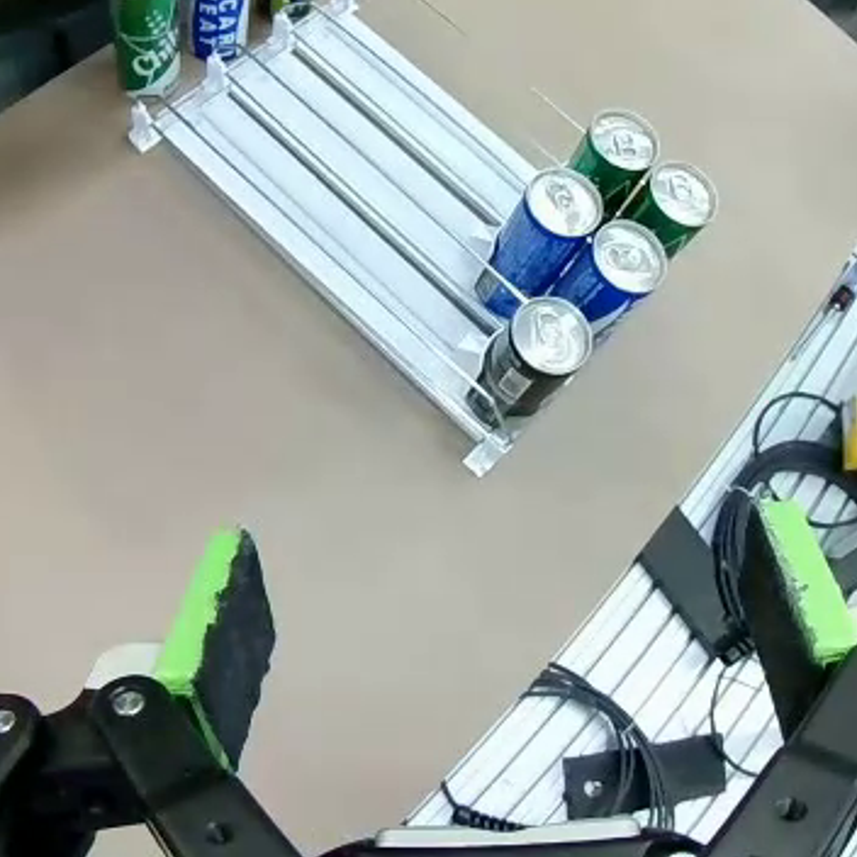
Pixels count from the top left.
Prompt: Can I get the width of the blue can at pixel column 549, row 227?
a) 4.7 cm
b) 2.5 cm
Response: a)

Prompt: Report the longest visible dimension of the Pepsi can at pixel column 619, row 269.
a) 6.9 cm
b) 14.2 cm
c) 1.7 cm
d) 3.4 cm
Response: a)

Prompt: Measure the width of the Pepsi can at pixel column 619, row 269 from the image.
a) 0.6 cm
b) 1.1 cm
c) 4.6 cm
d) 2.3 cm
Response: c)

